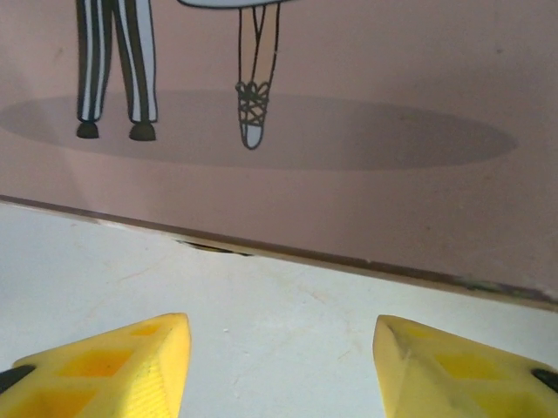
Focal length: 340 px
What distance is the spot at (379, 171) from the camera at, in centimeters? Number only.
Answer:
4.7
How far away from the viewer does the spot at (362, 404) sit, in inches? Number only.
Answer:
5.9
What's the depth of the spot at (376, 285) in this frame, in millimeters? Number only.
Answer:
138
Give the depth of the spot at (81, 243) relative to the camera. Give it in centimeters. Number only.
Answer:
20.2
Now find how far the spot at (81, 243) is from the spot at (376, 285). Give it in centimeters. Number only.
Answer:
16.9
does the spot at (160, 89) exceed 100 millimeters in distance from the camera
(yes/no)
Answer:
No
